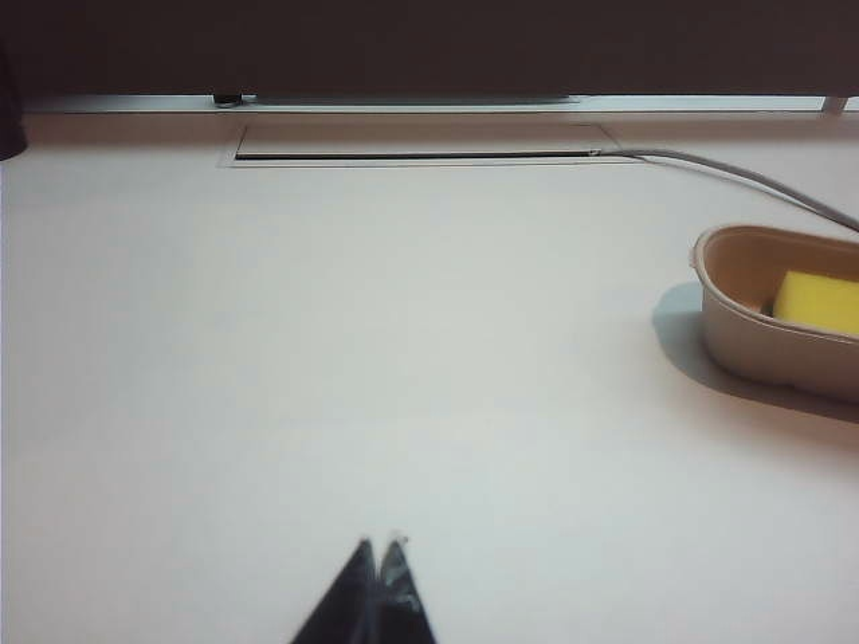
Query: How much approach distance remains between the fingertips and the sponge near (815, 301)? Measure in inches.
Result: 9.2
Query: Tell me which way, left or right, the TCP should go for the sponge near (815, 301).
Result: right
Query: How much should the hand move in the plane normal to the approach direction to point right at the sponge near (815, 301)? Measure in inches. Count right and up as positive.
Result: 8.2, -2.8
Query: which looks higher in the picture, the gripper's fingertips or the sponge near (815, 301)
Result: the sponge near (815, 301)
